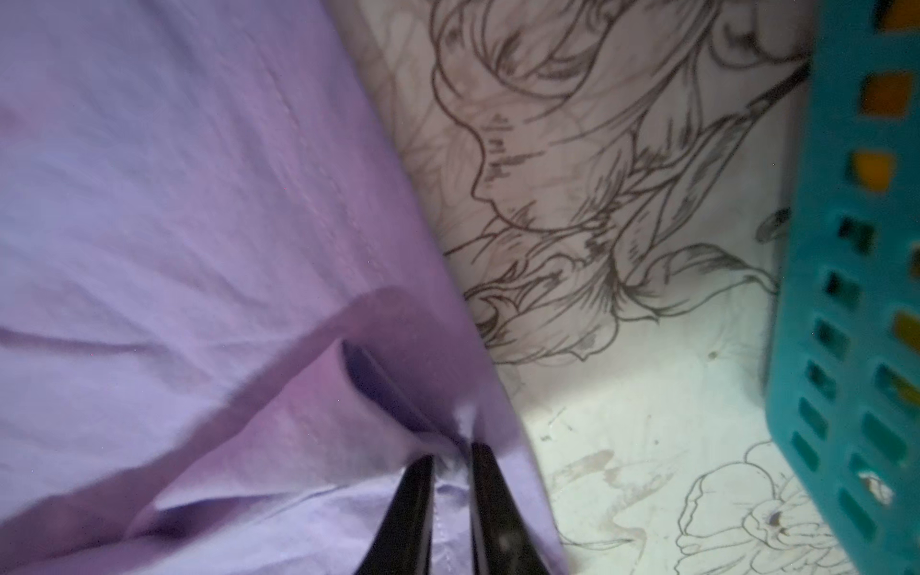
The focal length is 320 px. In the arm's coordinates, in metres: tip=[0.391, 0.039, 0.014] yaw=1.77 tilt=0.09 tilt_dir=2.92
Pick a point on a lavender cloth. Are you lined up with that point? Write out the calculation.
Lavender cloth: at (174, 198)
Spot straight below the gripper: (454, 465)
Error right in the image ≈ -0.057 m
Error up in the image ≈ 0.072 m
Image right, in the arm's axes = (cos(yaw), sin(yaw)) = (cos(1.77), sin(1.77)) = (-0.198, 0.980)
Image up, in the arm's axes = (-sin(yaw), cos(yaw)) = (-0.980, -0.198)
Move = error right × image right + error up × image up = -0.057 × (-0.198, 0.980) + 0.072 × (-0.980, -0.198) = (-0.059, -0.070) m
New position = tip + move = (0.391, 0.039) + (-0.059, -0.070) = (0.332, -0.031) m
Distance to move = √((-0.059)² + (-0.070)²) = 0.092 m
Lined up (within 0.02 m)? 0.092 ≥ 0.02, so no
